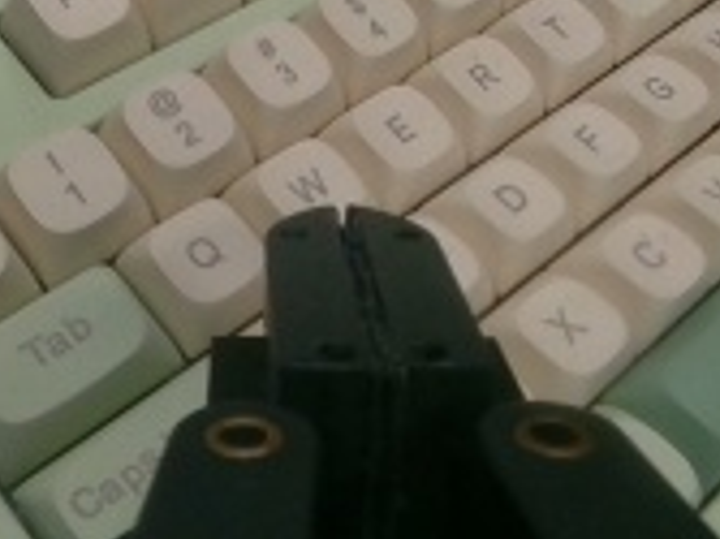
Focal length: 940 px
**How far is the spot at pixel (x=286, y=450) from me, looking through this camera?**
The spot at pixel (x=286, y=450) sits about 2.6 inches away.

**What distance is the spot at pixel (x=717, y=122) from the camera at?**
It's 6.5 inches away.

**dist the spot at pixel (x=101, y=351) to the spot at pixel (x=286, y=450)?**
Best guess: 2.2 inches.

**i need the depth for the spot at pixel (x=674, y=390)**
It's roughly 5.2 inches from the lens.

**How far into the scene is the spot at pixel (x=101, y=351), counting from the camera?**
4.5 inches, roughly.

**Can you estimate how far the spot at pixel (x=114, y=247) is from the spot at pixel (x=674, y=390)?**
Best guess: 3.1 inches.

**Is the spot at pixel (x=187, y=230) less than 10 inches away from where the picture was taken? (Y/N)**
Y

